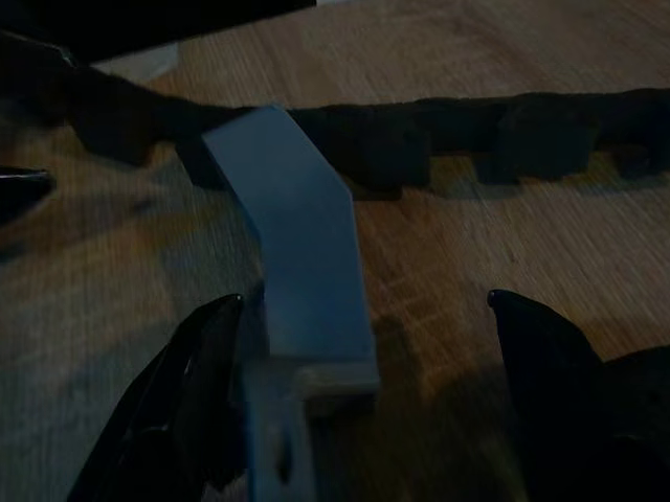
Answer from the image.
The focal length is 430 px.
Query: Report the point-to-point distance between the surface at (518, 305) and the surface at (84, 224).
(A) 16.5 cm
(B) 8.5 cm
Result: A
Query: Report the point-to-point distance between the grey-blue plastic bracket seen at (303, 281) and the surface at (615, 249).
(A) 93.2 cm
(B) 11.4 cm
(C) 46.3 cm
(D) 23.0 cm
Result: B
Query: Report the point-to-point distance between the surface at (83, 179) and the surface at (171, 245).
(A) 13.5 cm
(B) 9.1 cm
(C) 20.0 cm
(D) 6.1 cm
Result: D
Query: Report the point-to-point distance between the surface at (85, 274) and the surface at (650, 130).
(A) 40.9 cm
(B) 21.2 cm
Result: B
